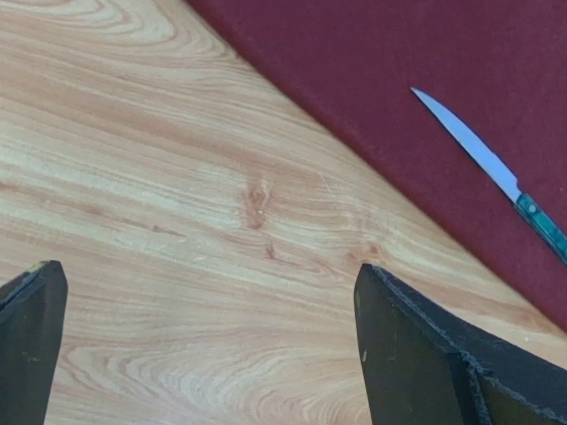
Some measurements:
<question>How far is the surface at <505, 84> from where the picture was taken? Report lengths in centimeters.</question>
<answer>53.2 centimeters</answer>
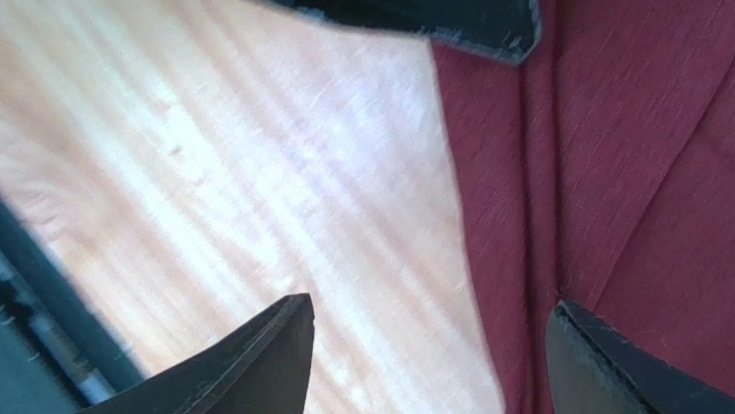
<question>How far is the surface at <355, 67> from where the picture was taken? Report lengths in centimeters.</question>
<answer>24.2 centimeters</answer>
